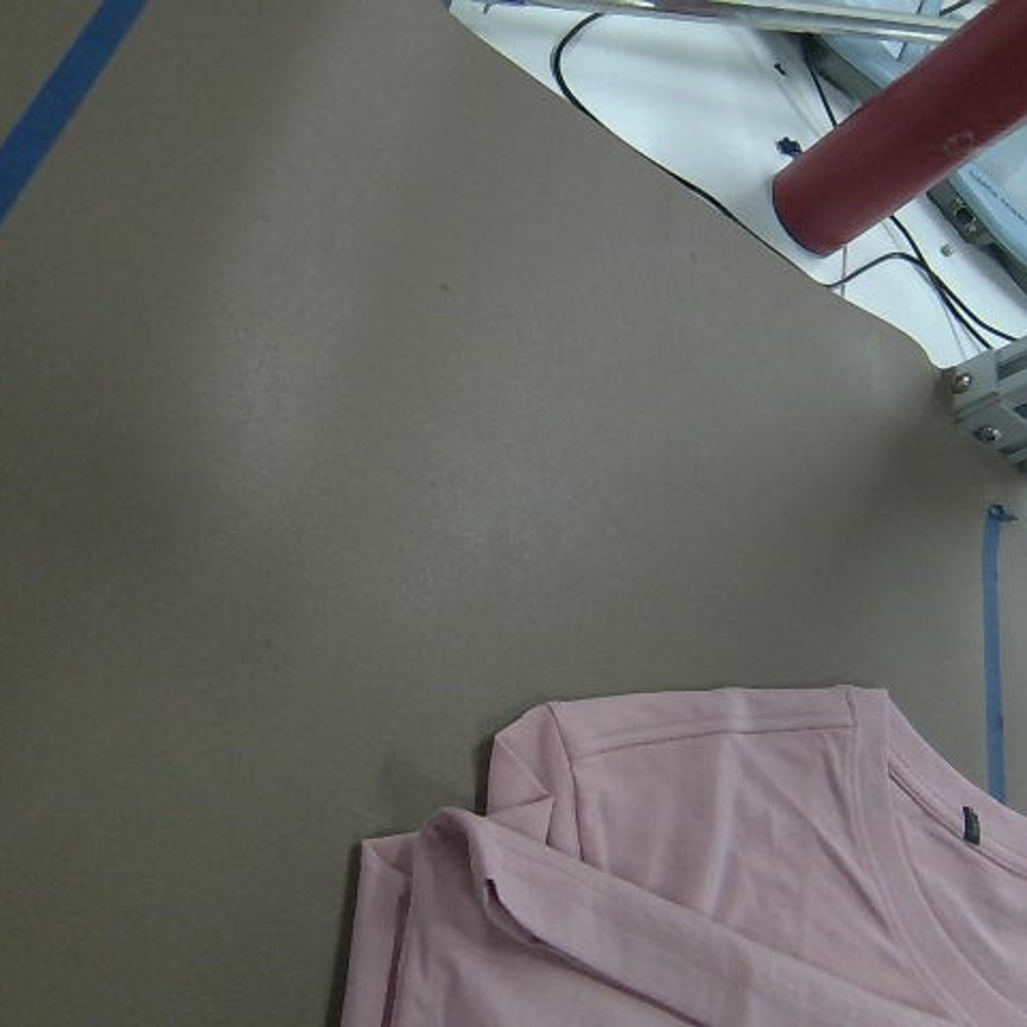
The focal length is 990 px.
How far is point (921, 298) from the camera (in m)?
0.69
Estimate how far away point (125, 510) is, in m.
0.24
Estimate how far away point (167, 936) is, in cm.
21.7
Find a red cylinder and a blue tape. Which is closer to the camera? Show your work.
Red cylinder: pixel (1023, 52), depth ≈ 50.7 cm
Blue tape: pixel (1, 182), depth ≈ 25.5 cm
Comparison: 25.5 < 50.7
Answer: blue tape
